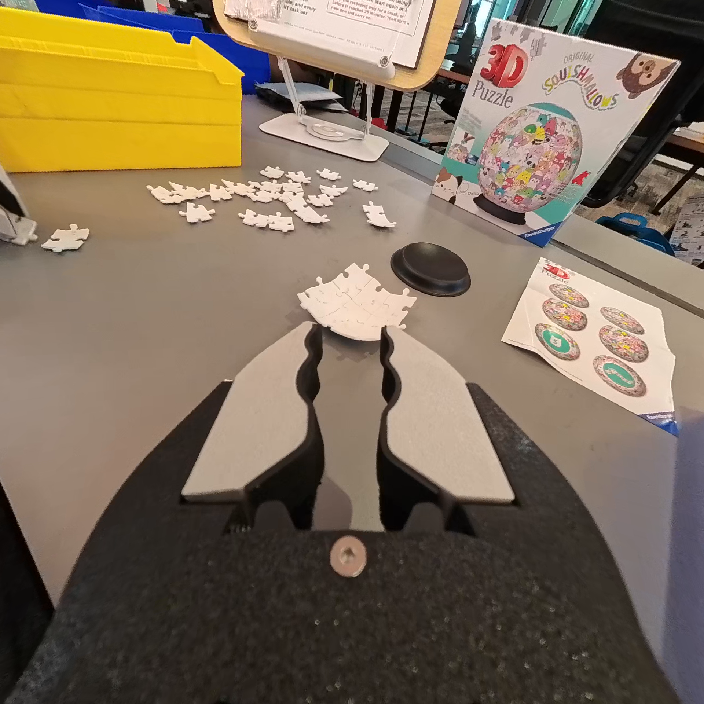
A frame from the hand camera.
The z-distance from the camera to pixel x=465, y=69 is 1.936 m.
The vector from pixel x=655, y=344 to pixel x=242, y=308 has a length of 0.412 m.
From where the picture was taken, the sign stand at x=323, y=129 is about 0.571 m away.
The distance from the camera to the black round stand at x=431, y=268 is 0.310 m.
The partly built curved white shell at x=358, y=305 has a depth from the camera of 0.261 m.
